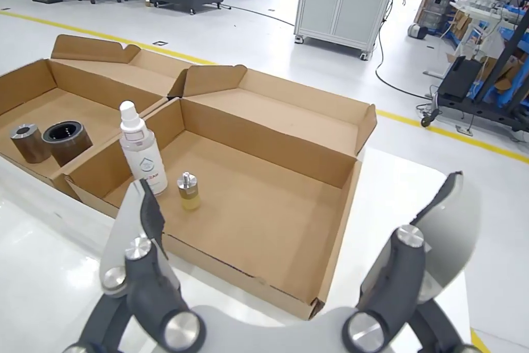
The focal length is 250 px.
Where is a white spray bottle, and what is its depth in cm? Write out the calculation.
Position in the image: (139, 153)
Opposite edges: (124, 153), (156, 142)
Apparent size = √((156 − 124)² + (153 − 142)²) = 34 px
True size ≈ 4.0 cm
Depth = focal length × true size / apparent size = 250 × 4.0 / 34 = 29.4 cm
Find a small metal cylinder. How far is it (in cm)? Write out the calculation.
Position in the image: (25, 143)
Opposite edges: (20, 126), (40, 162)
Apparent size = √((40 − 20)² + (162 − 126)²) = 41 px
True size ≈ 6.0 cm
Depth = focal length × true size / apparent size = 250 × 6.0 / 41 = 36.6 cm
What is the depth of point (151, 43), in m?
2.235
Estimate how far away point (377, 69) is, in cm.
240.9
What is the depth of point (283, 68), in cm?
216.0
